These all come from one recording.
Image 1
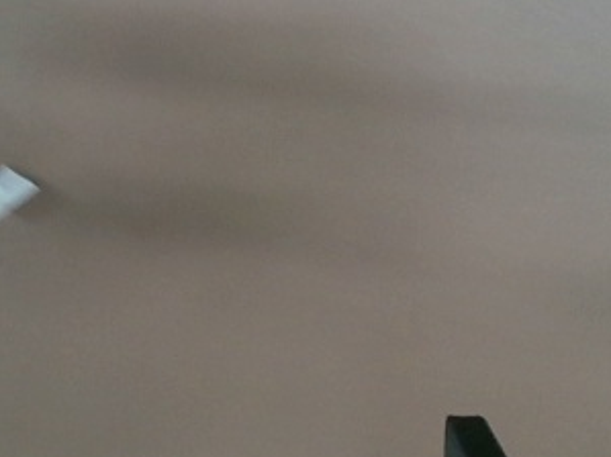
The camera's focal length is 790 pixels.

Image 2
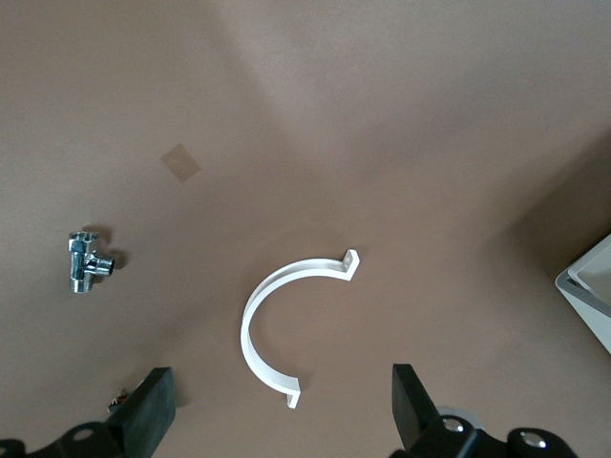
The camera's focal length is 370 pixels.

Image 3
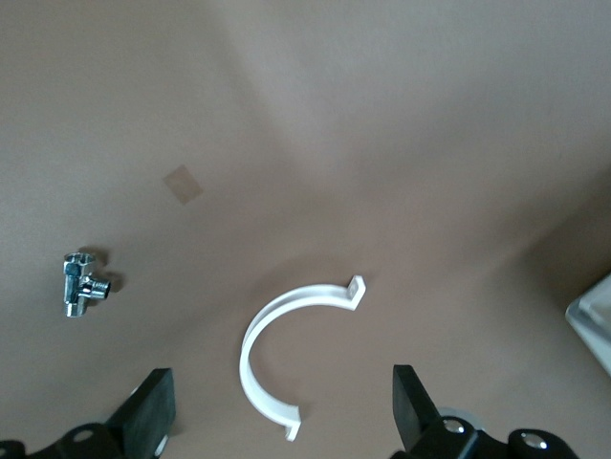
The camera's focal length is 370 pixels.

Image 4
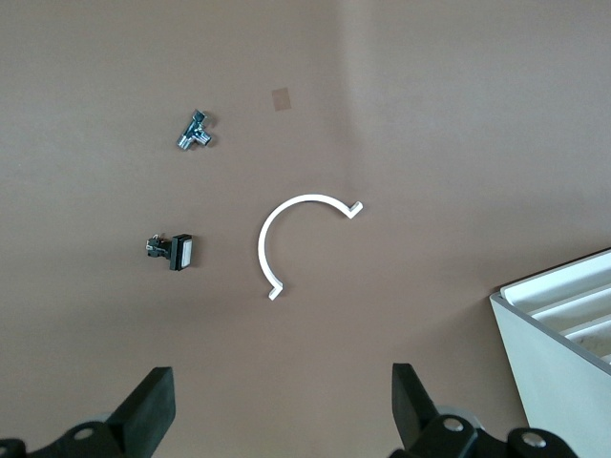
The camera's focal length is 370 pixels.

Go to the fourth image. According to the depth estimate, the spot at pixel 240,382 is sixty centimetres from the camera.
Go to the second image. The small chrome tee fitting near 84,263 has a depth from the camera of thirty-four centimetres.
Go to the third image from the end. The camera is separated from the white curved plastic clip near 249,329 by forty-one centimetres.
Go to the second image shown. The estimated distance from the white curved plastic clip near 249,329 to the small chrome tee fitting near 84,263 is eighteen centimetres.
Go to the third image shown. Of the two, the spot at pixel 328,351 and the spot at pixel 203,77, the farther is the spot at pixel 328,351.
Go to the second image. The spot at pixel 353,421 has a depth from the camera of forty-seven centimetres.
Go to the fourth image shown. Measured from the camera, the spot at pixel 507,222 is fifty-seven centimetres away.
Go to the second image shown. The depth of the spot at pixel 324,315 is forty-two centimetres.
